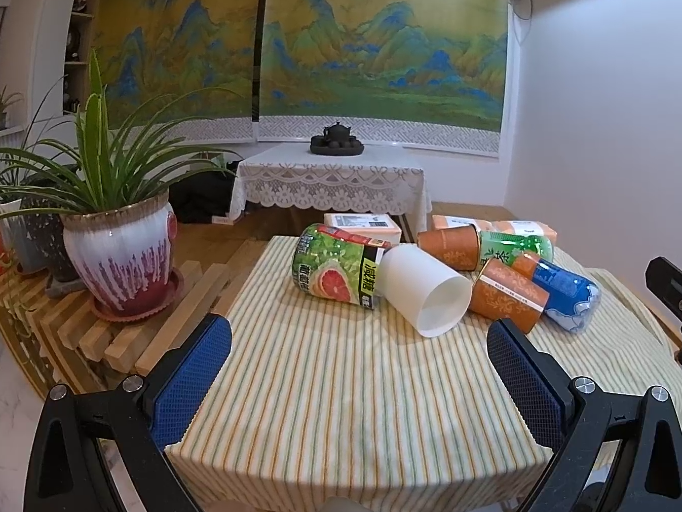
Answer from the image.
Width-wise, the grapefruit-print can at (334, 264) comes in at 92 millimetres.
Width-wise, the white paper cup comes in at 68 millimetres.
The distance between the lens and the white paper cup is 290 millimetres.
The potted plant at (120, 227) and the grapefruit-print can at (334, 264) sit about 238 millimetres from each other.
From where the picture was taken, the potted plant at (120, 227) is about 256 millimetres away.
